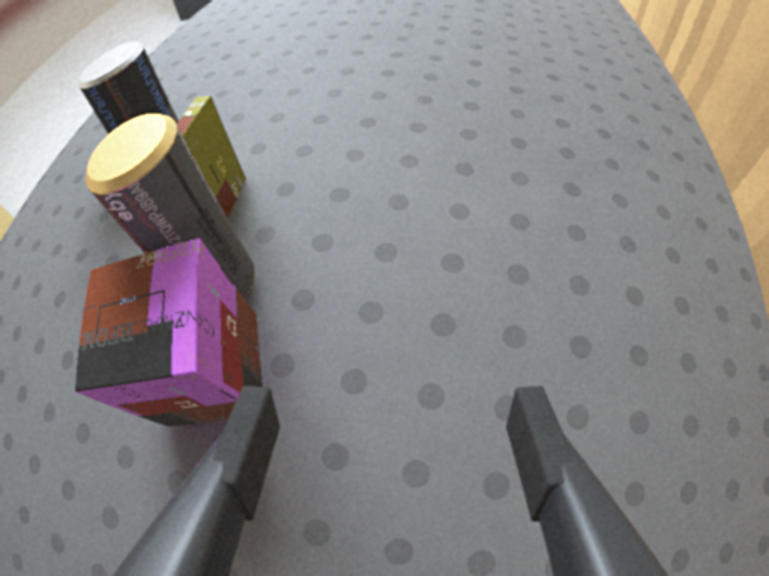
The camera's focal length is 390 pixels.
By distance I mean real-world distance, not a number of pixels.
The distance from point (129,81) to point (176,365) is 289 millimeters.
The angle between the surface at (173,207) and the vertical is 0°.
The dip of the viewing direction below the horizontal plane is 62°.
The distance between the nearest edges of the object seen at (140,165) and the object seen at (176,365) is 5 millimeters.
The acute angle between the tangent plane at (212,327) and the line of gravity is 0°.
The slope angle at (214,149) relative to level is 90°.
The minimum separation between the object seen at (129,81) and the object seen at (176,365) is 208 millimeters.
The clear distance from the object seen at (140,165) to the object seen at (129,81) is 166 millimeters.
